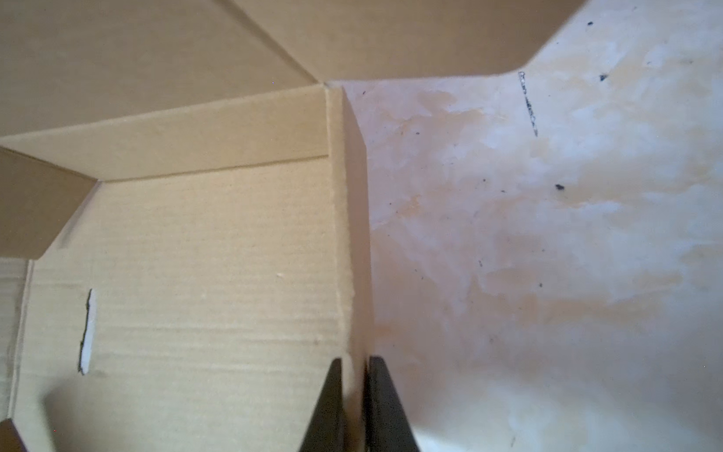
Q1. What is the depth value of the spot at x=286, y=401?
A1. 128 mm.

Q2. How far is the spot at x=555, y=52 from me, looking through this camera?
A2. 169 mm.

Q3. How far does the spot at x=125, y=61 lie from the point of view of this shot?
A3. 58 mm.

Q4. Estimate how far from the lens the spot at x=306, y=354 is.
A4. 128 mm.

